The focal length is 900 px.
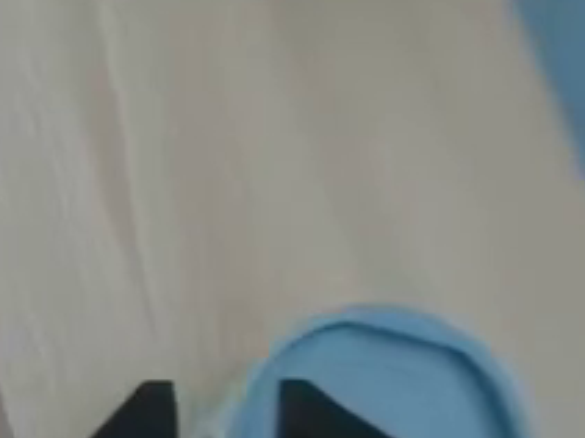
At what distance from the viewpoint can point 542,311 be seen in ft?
0.95

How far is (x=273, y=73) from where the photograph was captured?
0.29m

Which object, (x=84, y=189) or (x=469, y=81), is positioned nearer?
(x=84, y=189)

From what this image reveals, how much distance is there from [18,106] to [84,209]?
3.9cm

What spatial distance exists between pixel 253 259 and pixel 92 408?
66 mm

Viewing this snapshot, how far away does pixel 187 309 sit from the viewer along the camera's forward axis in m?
0.27

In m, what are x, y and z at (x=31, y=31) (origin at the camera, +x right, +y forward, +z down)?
(-0.083, 0.281, -0.060)

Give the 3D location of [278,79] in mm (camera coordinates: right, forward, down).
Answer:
(-6, 293, -44)

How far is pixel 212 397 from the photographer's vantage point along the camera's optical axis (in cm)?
26.4

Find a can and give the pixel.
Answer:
(375, 417)

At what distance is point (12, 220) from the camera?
0.27 meters

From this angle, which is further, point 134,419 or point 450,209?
point 450,209

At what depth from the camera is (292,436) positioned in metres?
0.09

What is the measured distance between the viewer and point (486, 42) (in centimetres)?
30.9

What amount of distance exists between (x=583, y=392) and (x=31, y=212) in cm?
17.5

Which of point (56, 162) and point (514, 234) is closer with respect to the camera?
point (56, 162)

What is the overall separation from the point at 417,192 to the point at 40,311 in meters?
0.12

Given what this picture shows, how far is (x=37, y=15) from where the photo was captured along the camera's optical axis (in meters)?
0.28
